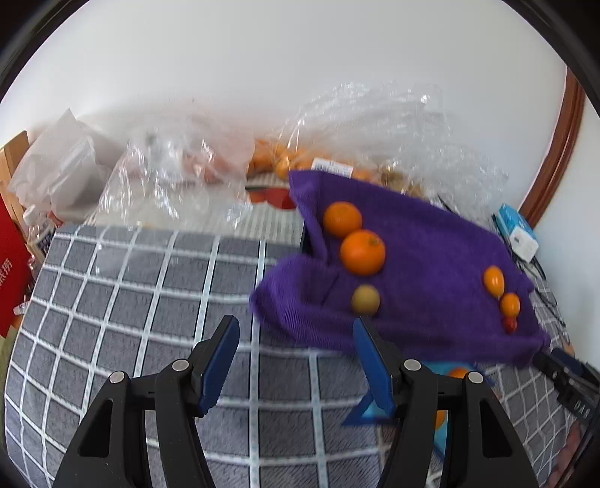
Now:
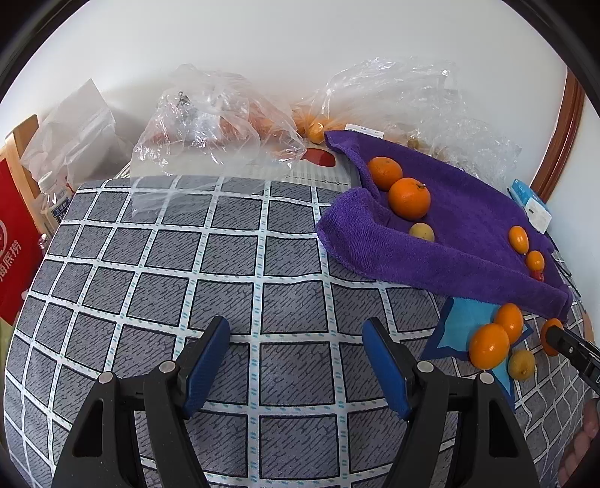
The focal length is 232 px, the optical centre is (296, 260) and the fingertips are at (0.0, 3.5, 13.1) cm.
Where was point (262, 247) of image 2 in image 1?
[203, 312]
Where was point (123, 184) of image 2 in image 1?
[92, 233]
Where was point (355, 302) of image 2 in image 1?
[281, 371]
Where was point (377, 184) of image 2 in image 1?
[329, 236]
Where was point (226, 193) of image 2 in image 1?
[178, 251]
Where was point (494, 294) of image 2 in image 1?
[444, 355]
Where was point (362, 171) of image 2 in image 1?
[309, 228]
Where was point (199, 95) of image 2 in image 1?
[162, 139]
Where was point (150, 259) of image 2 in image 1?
[113, 315]
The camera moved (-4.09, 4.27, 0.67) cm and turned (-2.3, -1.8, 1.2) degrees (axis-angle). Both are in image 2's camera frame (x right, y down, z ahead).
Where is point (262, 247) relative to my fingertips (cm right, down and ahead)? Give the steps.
Same point in image 1: (203, 312)
Lens distortion: too large to triangulate
Depth by eye ≈ 15.6 cm
Right of the camera = (x − centre x) × depth ÷ focal length = (262 − 296) × 15.6 ÷ 232 = -2.3 cm
Down from the camera = (y − centre y) × depth ÷ focal length = (247 − 260) × 15.6 ÷ 232 = -0.9 cm
Offset = (right, down, depth) − fingertips = (-2.3, -0.9, 15.6) − (0.0, 3.5, 13.1) = (-2.3, -4.4, 2.5) cm
Between the fingers? no
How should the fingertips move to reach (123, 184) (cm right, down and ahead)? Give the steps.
Same point in image 1: (92, 233)
Lens distortion: too large to triangulate
Depth by eye ≈ 16.7 cm
Right of the camera ≈ -16.6 cm
Down from the camera ≈ -7.3 cm
Offset = (right, down, depth) − fingertips = (-16.6, -7.3, 16.7) − (0.0, 3.5, 13.1) = (-16.6, -10.8, 3.6) cm
Between the fingers? no
